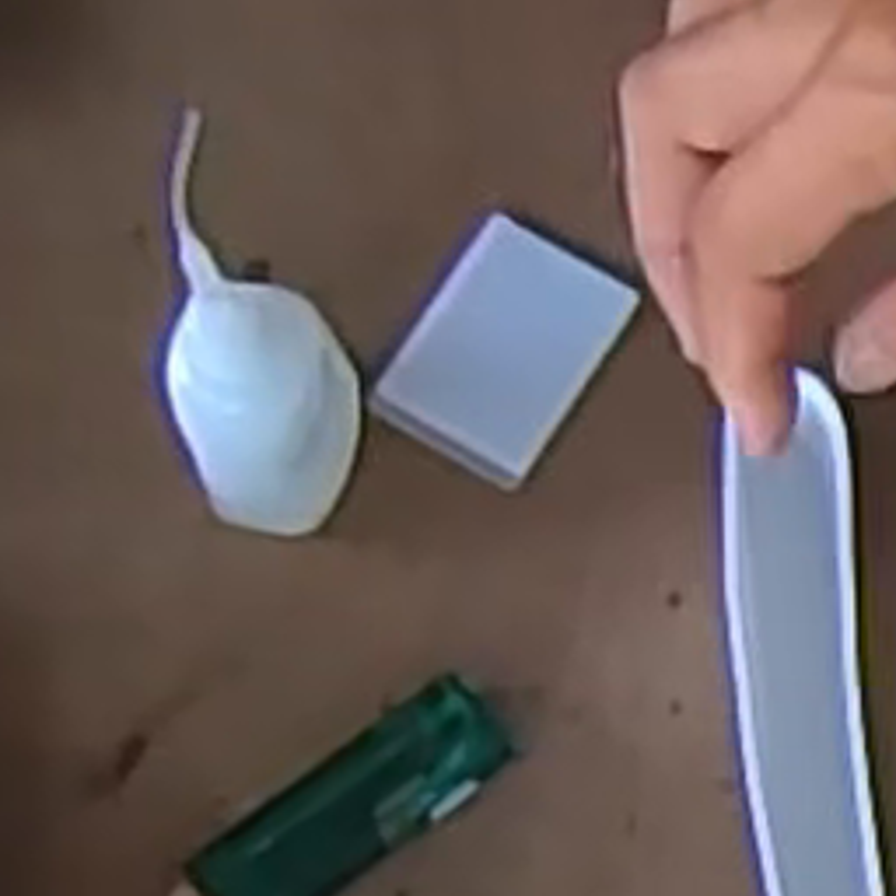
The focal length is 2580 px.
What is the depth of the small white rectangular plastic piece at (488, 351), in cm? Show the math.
Edges: (572, 248), (435, 452)
Actual span ≈ 5.5 cm
Apparent span = √((572 − 435)² + (452 − 248)²) = 246 px
Distance = focal length × actual span / apparent span = 2580 × 5.5 / 246 = 57.7 cm
